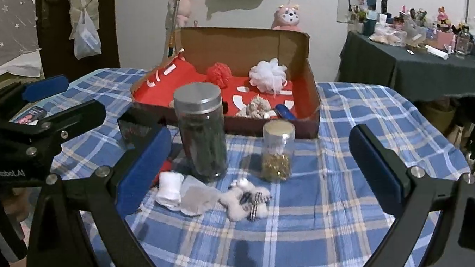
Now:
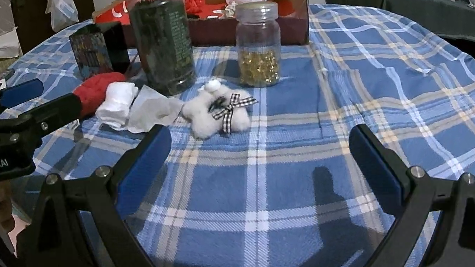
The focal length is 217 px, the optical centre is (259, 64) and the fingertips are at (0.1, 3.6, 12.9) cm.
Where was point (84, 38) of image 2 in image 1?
[133, 126]
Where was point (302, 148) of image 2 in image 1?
[300, 232]
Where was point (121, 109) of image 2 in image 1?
[176, 198]
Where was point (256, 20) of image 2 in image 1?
[278, 131]
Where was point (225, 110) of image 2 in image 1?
[252, 204]
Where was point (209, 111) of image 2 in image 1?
[240, 203]
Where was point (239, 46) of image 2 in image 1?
[262, 145]
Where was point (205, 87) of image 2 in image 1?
[236, 184]
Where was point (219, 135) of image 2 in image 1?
[246, 219]
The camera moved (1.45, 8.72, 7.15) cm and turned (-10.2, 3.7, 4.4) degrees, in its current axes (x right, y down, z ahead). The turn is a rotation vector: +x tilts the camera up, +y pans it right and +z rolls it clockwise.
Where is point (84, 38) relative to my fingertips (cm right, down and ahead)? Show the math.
In image 1: (133, 126)
Lens distortion: too large to triangulate
Depth ~ 19.3 cm
Right of the camera ~ -20.7 cm
Down from the camera ~ -3.0 cm
Offset = (right, down, depth) - fingertips = (-20.7, -3.0, 19.3) - (0.1, 3.6, 12.9) = (-20.8, -6.6, 6.4) cm
Would the fingertips close on that exact spot? no
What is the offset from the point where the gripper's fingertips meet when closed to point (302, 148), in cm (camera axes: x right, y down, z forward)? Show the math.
In image 1: (300, 232)
Lens distortion: too large to triangulate
Depth ~ 14.5 cm
Right of the camera ~ 3.1 cm
Down from the camera ~ 6.0 cm
Offset = (right, down, depth) - fingertips = (3.1, 6.0, 14.5) - (0.1, 3.6, 12.9) = (3.0, 2.4, 1.6) cm
Would the fingertips close on that exact spot? no
